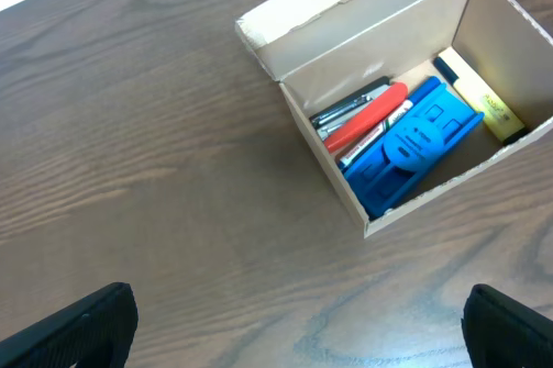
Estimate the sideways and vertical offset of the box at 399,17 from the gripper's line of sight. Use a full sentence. The gripper is lined up with the box at 399,17 once it moves 84 mm right and 62 mm up.
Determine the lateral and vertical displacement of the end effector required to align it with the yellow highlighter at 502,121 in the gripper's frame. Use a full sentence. The in-plane displacement from the gripper axis to the yellow highlighter at 502,121 amounts to 197 mm right and 29 mm down.
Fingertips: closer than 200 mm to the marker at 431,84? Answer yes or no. no
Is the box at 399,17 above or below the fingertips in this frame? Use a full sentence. In the frame, the box at 399,17 is above the fingertips.
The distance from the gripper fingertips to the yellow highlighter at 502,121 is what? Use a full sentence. The separation between the fingertips and the yellow highlighter at 502,121 measures 325 mm.
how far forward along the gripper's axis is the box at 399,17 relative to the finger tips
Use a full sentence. Counting only the direction the gripper points, the box at 399,17 is ahead of the jaw tips by 245 mm.
